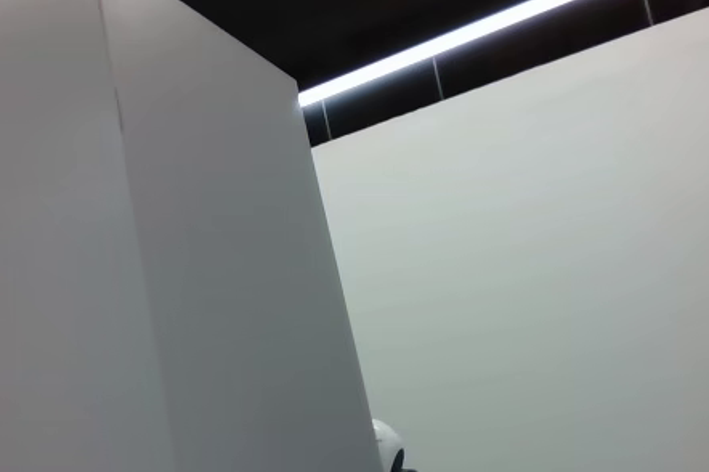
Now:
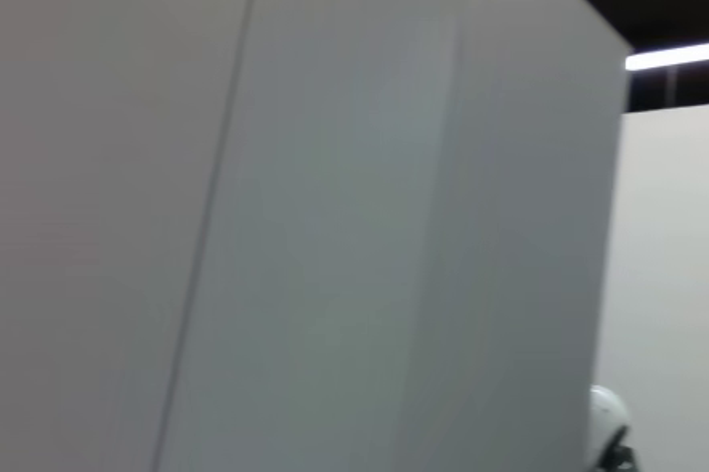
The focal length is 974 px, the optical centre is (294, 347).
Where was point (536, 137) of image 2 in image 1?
[240, 186]
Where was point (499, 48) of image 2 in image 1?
[172, 100]
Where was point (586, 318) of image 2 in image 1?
[348, 362]
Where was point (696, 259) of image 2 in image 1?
[411, 271]
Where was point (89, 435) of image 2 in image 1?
out of view
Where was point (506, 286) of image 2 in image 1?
[260, 354]
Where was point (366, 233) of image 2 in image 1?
[85, 341]
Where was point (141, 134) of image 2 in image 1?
out of view
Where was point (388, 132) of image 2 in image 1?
[76, 217]
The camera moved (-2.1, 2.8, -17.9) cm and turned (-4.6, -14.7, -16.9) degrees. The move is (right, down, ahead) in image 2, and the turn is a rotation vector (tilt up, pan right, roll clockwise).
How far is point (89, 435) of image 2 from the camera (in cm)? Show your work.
Match in image 1: out of view, so can't triangulate
Estimated depth ~ 69.4 cm
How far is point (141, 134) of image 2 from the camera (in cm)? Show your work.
Match in image 1: out of view, so can't triangulate
Estimated depth ~ 73.3 cm
